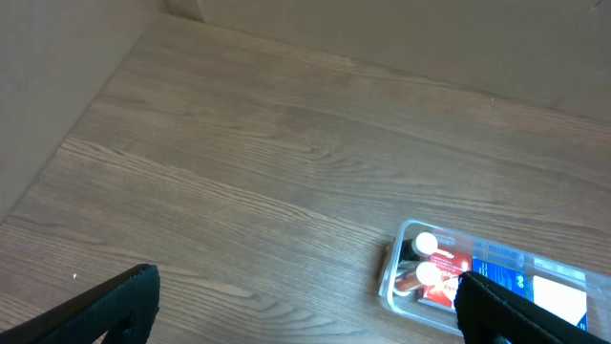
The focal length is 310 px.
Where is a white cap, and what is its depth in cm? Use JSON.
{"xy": [425, 242], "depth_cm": 42.2}
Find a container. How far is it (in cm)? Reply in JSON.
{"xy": [459, 243], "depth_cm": 46.6}
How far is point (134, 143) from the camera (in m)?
0.604
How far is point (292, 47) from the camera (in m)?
0.719
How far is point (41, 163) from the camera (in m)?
0.574
